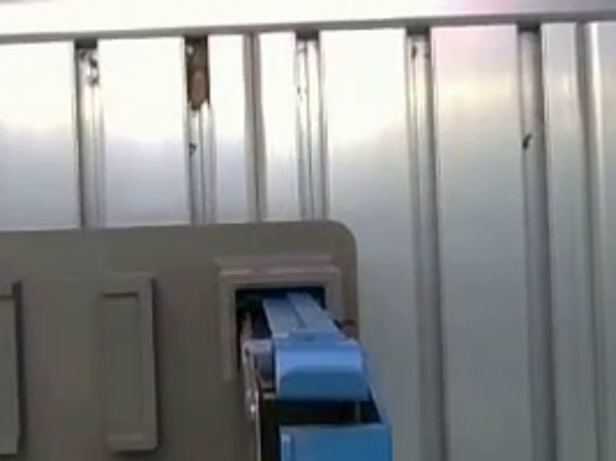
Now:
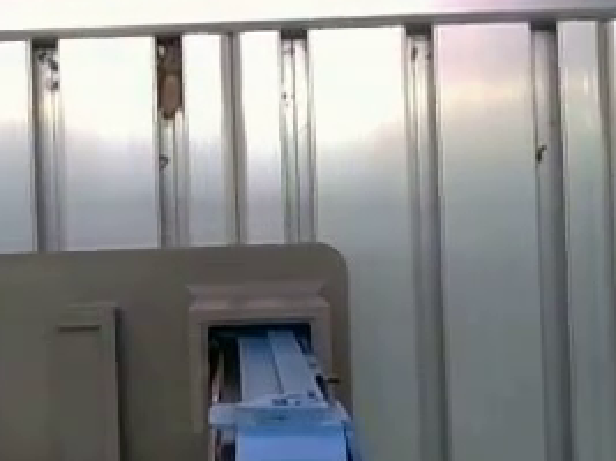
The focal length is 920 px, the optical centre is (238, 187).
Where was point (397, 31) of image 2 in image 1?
[400, 32]
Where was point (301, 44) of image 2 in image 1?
[313, 44]
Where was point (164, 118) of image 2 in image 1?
[192, 110]
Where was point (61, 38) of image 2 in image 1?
[100, 38]
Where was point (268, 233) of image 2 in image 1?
[285, 212]
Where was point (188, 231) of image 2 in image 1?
[214, 210]
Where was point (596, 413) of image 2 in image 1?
[576, 372]
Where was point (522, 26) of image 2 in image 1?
[510, 28]
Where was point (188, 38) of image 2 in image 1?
[213, 38]
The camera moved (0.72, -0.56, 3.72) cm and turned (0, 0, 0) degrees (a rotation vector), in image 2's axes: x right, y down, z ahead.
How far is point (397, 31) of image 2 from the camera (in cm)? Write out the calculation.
In image 1: (400, 32)
Lens distortion: small
Without the rotation = (400, 32) rotated by (0, 0, 0) degrees = (400, 32)
Disparity in x = 400 - 397 = 3 px, too small to triangulate
Estimated depth ≈ 29.2 cm
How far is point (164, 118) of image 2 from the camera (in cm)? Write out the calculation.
In image 1: (192, 110)
Lens distortion: small
Without the rotation = (192, 110) rotated by (0, 0, 0) degrees = (192, 110)
Disparity in x = 192 - 164 = 28 px
Pixels from centre = 192 - 238 = -46 px
Depth = (focal length × move right - pixels from centre × move ahead) / disparity = (920 × 0.72 - (-46) × 3.72) / 28 = (662.4 - (-171.12)) / 28 = 833.52 / 28 = 29.8 cm
